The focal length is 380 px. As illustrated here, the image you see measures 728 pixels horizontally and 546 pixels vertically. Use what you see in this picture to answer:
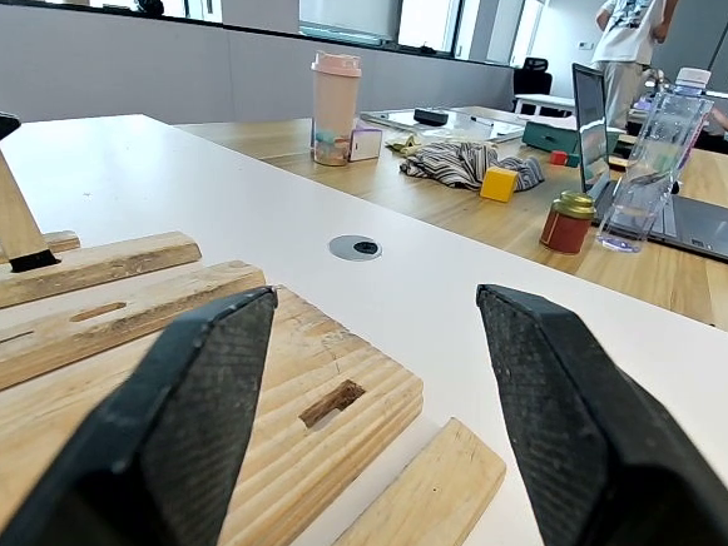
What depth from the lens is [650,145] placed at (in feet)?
1.433

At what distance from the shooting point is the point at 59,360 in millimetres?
222

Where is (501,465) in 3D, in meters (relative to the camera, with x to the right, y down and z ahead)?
(0.063, 0.088, 0.171)

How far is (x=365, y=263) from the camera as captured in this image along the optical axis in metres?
0.374

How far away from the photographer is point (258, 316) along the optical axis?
3.64 inches

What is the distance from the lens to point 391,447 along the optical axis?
0.193 meters

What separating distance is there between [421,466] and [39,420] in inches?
6.54

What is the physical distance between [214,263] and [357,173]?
40.7 cm

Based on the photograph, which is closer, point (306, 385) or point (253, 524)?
point (253, 524)

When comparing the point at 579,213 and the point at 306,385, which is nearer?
the point at 306,385

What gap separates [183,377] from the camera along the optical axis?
0.060 m

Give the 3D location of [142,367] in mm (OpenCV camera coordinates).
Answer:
(-36, 15, 61)

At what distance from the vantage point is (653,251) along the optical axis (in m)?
0.499

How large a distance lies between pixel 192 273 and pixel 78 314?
7.7cm

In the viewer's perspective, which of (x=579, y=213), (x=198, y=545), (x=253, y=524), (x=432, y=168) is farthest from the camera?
(x=432, y=168)

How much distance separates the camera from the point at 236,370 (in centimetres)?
7.9

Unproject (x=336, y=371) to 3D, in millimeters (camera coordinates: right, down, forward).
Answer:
(-15, 53, 201)

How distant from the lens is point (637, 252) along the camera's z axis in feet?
1.585

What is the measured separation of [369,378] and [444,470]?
5.8 cm

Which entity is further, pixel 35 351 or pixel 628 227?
pixel 628 227

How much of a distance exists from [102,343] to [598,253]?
1.700ft

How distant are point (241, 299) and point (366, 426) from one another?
115 millimetres

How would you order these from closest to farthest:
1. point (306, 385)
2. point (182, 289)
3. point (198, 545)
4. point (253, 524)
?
point (198, 545) → point (253, 524) → point (306, 385) → point (182, 289)
